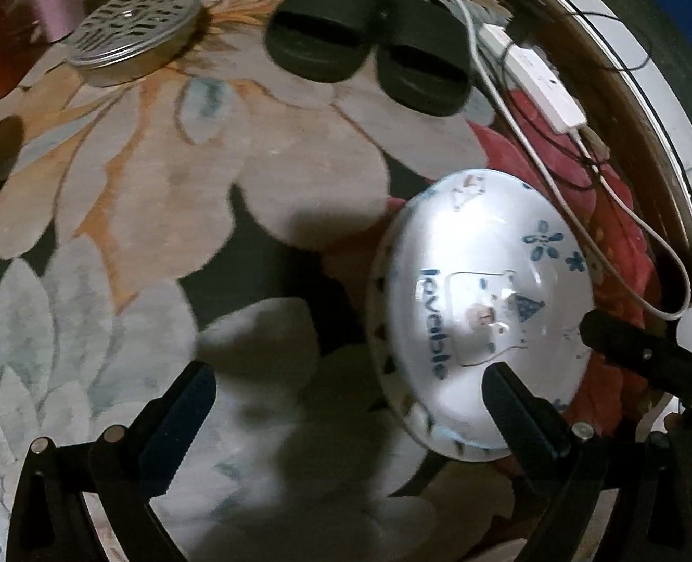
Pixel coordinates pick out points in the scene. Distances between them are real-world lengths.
Please determine how far apart the spot at [95, 125] and the spot at [236, 109] are.
12.3 centimeters
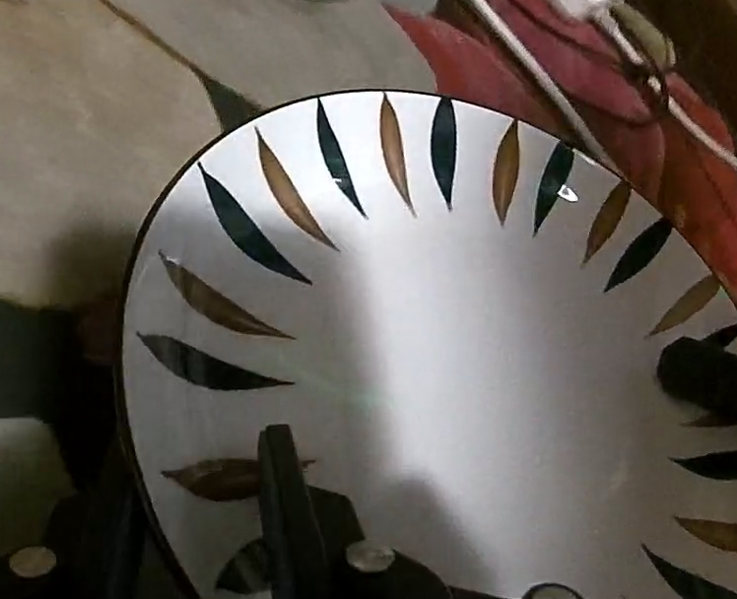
Please determine how far apart the spot at [143, 442] and the spot at [723, 196] are.
43.6 centimeters
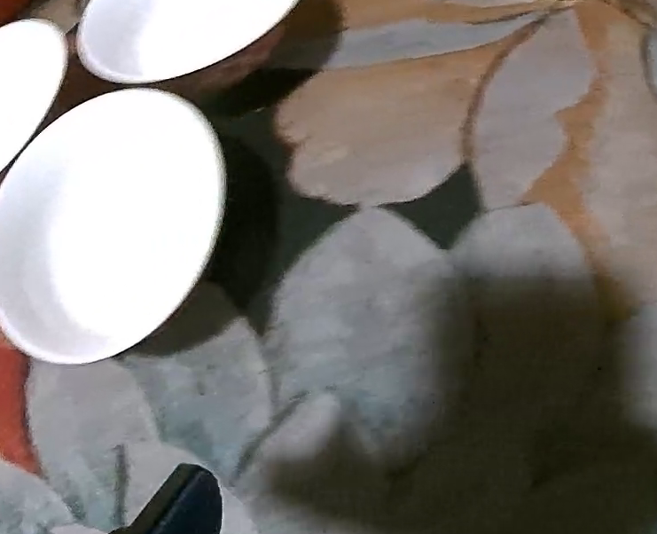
Please determine how far apart the spot at [484, 396] and the spot at [35, 199] are.
20.7 centimeters
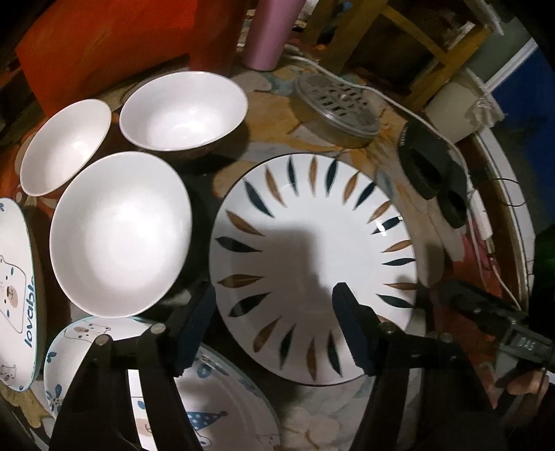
Please determine how far apart the spot at [162, 80] and the spot at [421, 341] are.
27.0 centimeters
